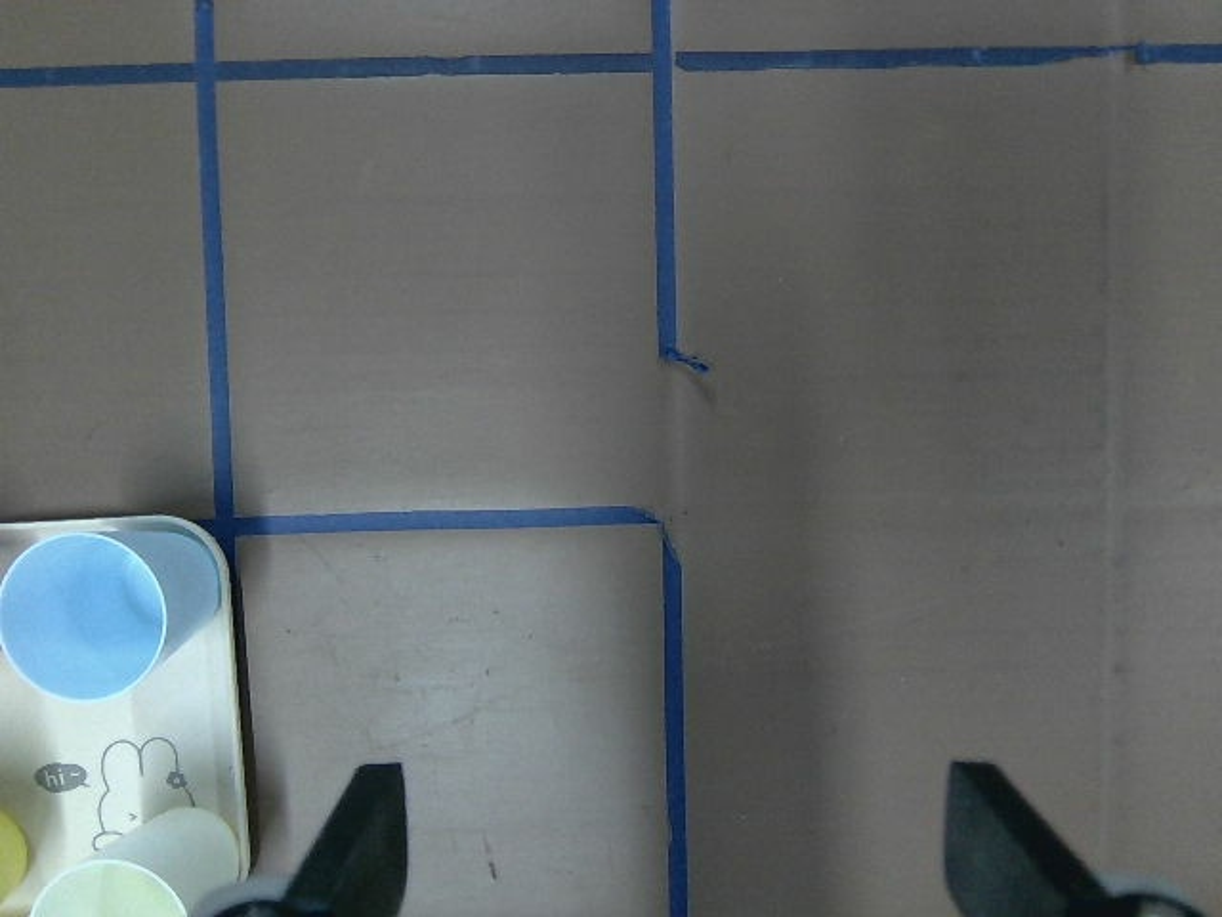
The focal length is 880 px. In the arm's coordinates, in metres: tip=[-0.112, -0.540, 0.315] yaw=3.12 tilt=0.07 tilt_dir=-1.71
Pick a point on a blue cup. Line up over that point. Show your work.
Blue cup: pixel (96, 606)
Where the gripper would land: (634, 546)
Error right in the image ≈ -0.279 m
Error up in the image ≈ -0.027 m
Image right, in the arm's axes = (cos(yaw), sin(yaw)) = (cos(3.12), sin(3.12)) = (-1.000, 0.022)
Image up, in the arm's axes = (-sin(yaw), cos(yaw)) = (-0.022, -1.000)
Move = error right × image right + error up × image up = -0.279 × (-1.000, 0.022) + (-0.027) × (-0.022, -1.000) = (0.280, 0.021) m
Target = tip + move = (-0.112, -0.540) + (0.280, 0.021) = (0.168, -0.519) m
Distance to move = √(0.280² + 0.021²) = 0.281 m
Lined up to begin with (within 0.02 m)? 0.281 ≥ 0.02, so no
